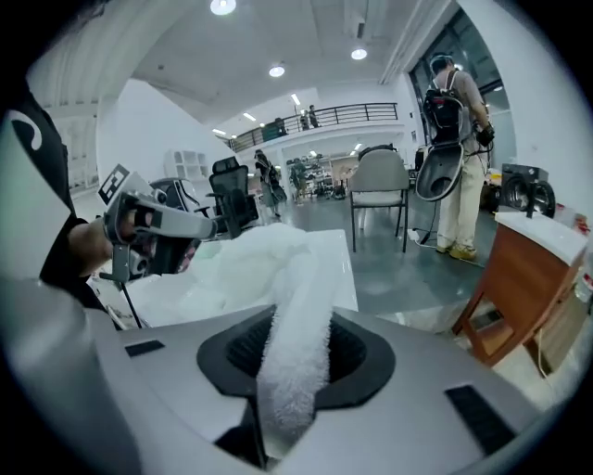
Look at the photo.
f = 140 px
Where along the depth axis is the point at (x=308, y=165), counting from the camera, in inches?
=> 220.0 in.
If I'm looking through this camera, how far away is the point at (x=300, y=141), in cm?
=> 533.6 cm.
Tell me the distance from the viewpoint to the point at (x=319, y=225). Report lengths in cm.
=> 210.1 cm.
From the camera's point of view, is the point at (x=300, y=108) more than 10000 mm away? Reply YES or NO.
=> NO.
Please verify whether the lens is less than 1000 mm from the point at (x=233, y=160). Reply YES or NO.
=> NO.
